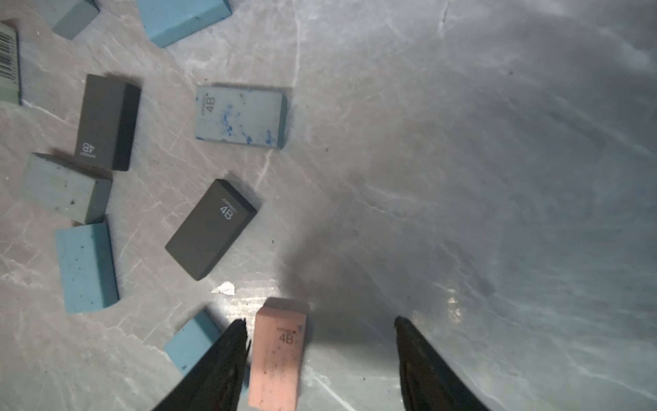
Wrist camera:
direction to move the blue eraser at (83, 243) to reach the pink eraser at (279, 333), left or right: right
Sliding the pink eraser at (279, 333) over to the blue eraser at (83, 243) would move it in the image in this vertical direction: up.
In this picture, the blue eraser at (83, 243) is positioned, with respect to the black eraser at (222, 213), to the left.
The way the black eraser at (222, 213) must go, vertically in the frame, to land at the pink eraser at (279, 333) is down.
